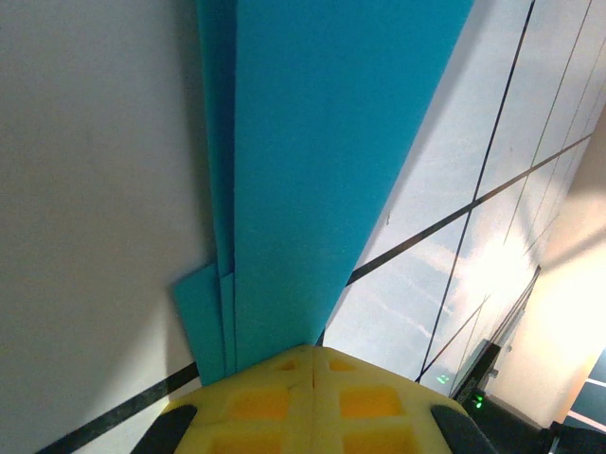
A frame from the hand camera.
For this image, determine the depth of the spot at pixel (526, 340). Roughly is fine. Reply in plain English. 612 millimeters or so.
Need depth of the spot at pixel (535, 389) from the camera. Roughly is fine. Reply in plain English. I'd say 625 millimeters.
Find out if the spot at pixel (336, 418) is farther than 40 millimeters from the camera Yep.
What distance is the spot at pixel (449, 387) from the camera at? Roughly is fine. Reply in plain English. 299 millimeters from the camera.
Distance of the spot at pixel (252, 323) from the lens? Roughly is fine. Reply in plain English. That's 70 millimeters.
How far off is the spot at pixel (380, 91) from whoever took this picture? Roughly is fine. Reply in plain English. About 67 millimeters from the camera.
From the camera, how far is the spot at pixel (240, 370)? Roughly is fine. Reply in plain English. 75 millimeters from the camera.
